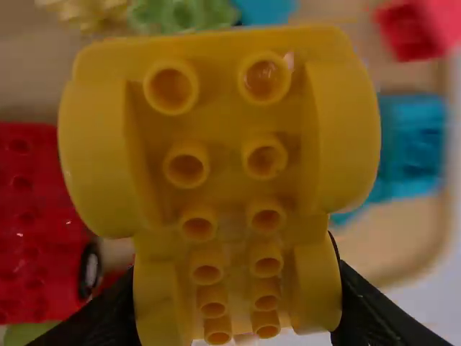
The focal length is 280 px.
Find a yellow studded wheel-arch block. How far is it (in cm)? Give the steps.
Position in the image: (220, 107)
Opposite edges: (71, 198), (375, 175)
Apparent size = √((375 - 71)² + (198 - 175)²) = 305 px
True size ≈ 6.3 cm
Depth = focal length × true size / apparent size = 280 × 6.3 / 305 = 5.8 cm
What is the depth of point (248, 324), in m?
0.093
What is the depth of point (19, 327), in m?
0.142
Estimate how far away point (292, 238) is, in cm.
7.7
